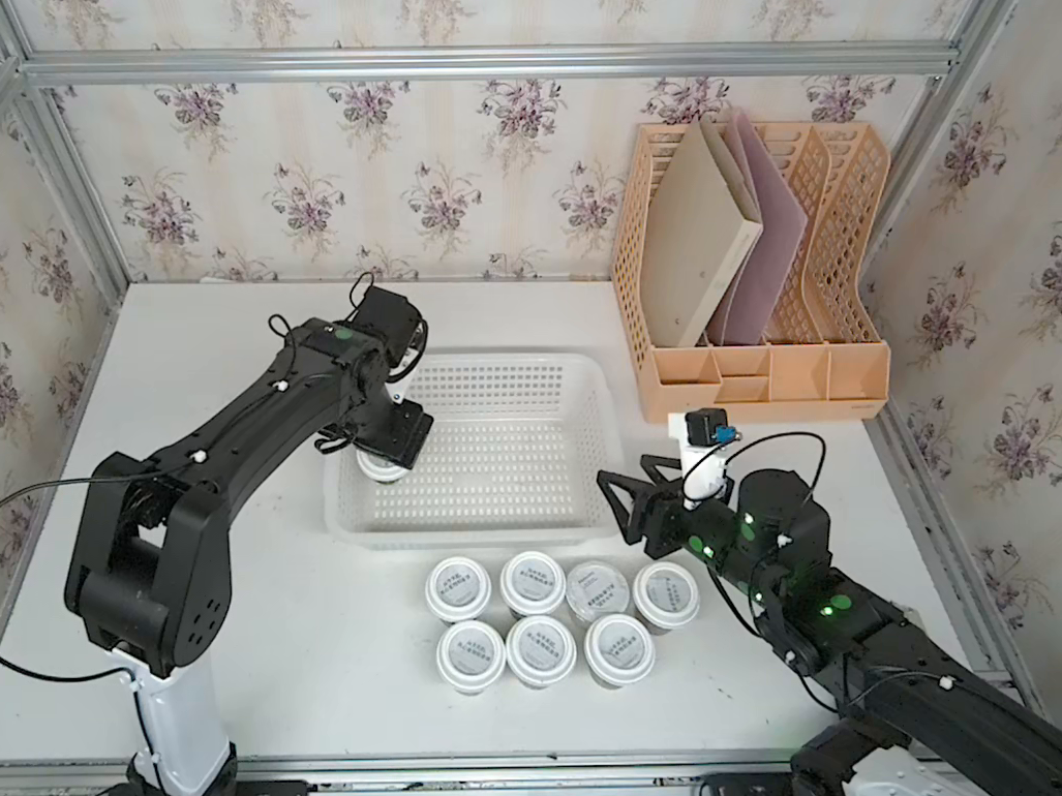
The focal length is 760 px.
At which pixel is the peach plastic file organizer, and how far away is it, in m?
(739, 250), 0.901 m
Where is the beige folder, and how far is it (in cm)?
(700, 204), 99.4 cm
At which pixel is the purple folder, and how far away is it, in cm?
(744, 308), 105.4 cm
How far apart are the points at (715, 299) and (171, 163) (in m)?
0.791
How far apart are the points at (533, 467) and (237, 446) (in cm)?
55.1
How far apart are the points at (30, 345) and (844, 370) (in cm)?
112.4
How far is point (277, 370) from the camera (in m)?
0.614
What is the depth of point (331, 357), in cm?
63.8
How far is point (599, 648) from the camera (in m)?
0.788
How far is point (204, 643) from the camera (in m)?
0.515
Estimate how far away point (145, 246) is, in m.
1.215
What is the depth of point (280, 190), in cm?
115.3
